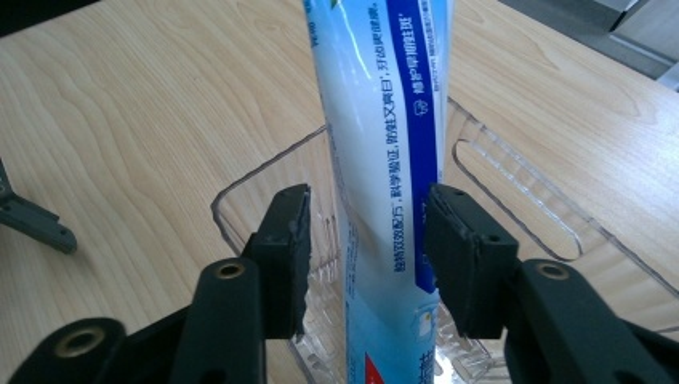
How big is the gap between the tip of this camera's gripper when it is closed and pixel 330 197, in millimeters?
48

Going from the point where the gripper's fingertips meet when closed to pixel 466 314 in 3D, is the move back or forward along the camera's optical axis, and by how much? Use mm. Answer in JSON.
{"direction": "back", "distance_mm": 38}

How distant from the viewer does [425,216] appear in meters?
0.10

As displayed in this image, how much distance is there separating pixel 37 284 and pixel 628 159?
0.40m

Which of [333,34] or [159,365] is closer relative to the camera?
[159,365]

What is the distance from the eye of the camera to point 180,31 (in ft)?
1.11

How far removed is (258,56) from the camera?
1.038 ft

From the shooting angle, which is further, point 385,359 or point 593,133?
point 593,133

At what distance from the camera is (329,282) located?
207 millimetres

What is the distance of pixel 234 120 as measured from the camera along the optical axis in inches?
10.88

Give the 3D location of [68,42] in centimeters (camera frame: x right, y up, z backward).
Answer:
(-26.4, 14.6, -33.7)

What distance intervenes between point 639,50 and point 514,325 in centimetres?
160.0

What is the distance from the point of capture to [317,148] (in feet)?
0.43

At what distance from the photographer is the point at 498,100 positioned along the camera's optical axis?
0.28 meters

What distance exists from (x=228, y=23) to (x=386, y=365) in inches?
13.49

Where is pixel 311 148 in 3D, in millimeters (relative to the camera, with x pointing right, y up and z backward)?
(-10, 16, -130)

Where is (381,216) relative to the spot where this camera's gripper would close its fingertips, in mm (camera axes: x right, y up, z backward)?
(5, -2, -1)

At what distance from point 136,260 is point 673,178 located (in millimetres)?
362

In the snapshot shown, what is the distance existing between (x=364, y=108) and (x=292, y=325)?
0.07 m

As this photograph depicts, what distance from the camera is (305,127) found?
0.27 meters

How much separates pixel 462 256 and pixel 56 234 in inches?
8.85

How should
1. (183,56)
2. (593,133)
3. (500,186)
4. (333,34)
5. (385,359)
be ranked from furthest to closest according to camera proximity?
(183,56), (593,133), (500,186), (385,359), (333,34)

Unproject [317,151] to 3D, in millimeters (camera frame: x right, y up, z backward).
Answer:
(-8, 15, -133)

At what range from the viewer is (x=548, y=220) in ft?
0.74

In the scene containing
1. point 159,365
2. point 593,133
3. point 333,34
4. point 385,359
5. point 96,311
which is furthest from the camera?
point 593,133

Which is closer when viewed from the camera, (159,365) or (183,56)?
(159,365)

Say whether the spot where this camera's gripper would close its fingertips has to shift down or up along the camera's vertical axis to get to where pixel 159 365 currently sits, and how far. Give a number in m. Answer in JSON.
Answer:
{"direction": "down", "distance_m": 0.024}
